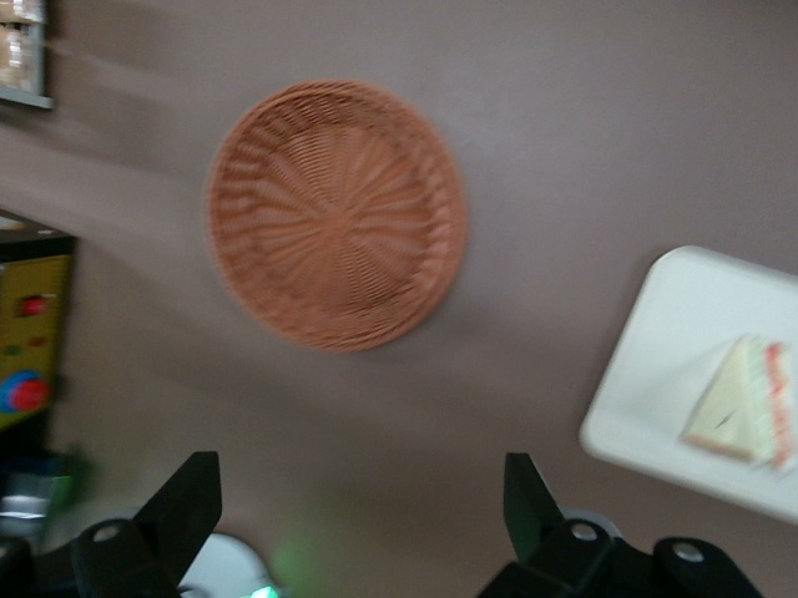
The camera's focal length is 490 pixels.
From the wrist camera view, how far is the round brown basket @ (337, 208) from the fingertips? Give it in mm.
444 mm
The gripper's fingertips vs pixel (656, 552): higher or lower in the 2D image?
higher
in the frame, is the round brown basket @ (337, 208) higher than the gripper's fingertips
yes
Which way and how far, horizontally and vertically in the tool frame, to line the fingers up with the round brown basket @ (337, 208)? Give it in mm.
left 62 mm and up 97 mm
